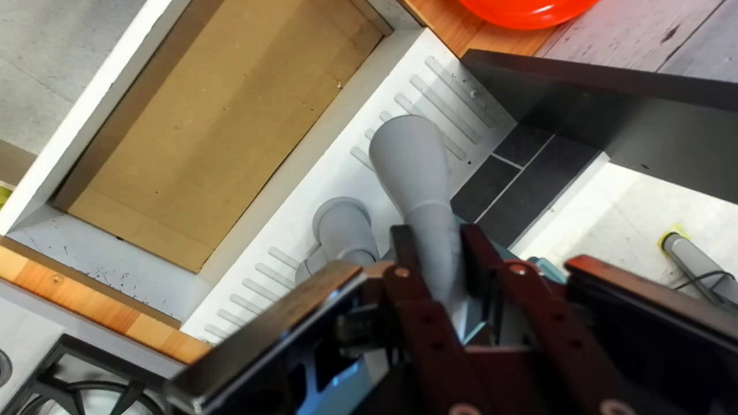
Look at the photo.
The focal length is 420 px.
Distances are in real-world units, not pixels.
The estimated distance from the spot at [634, 180] to the spot at [702, 290] is 0.526 meters.
Measured point to point, the spot at [110, 159] and the spot at [588, 294] are 0.415 meters apart.
In the real scene, the spot at [290, 303] and the spot at [476, 202] are separated by 0.262 meters, point to point.
The distance between the lens and the spot at [290, 303] is 0.109 meters.
